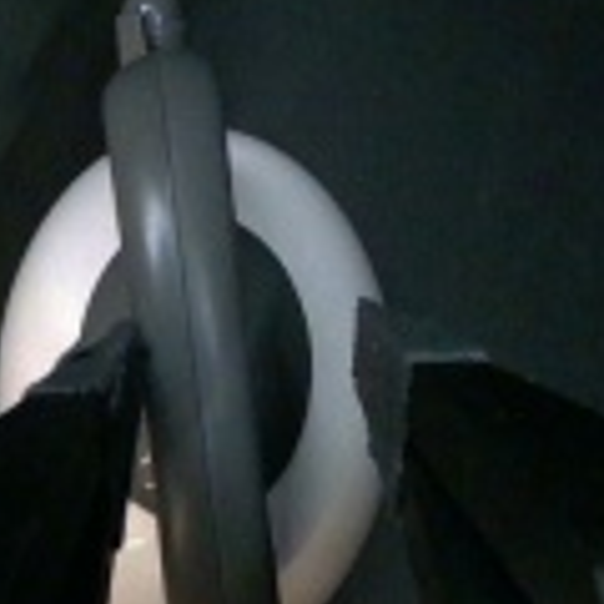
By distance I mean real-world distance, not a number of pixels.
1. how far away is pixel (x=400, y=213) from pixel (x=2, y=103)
0.137 m.
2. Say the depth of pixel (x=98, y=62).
0.263 m.
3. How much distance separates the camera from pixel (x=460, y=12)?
0.282 m.
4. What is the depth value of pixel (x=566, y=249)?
0.275 m.
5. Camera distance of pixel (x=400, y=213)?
0.269 m.
